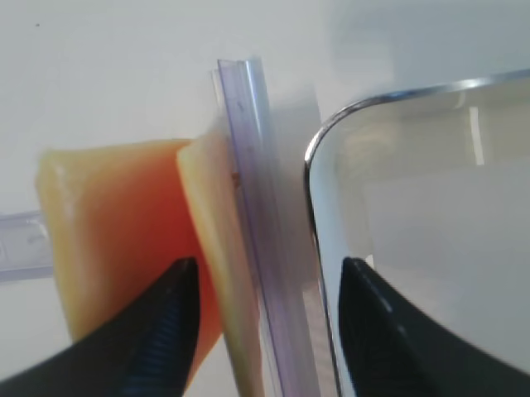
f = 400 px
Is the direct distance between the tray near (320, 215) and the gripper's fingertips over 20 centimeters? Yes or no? No
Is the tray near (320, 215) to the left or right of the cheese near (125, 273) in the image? right
